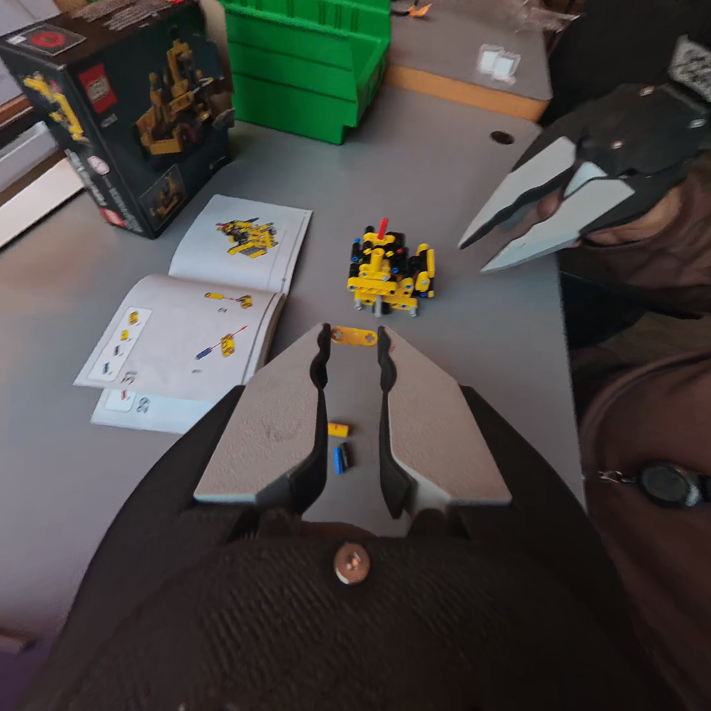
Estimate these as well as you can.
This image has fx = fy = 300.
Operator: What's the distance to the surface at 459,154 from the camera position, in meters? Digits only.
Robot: 0.401
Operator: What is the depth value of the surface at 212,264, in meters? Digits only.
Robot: 0.258
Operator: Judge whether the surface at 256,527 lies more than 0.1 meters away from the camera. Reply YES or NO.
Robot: NO
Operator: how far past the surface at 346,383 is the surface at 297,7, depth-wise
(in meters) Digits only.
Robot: 0.189
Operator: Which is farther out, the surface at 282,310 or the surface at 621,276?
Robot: surface at 621,276
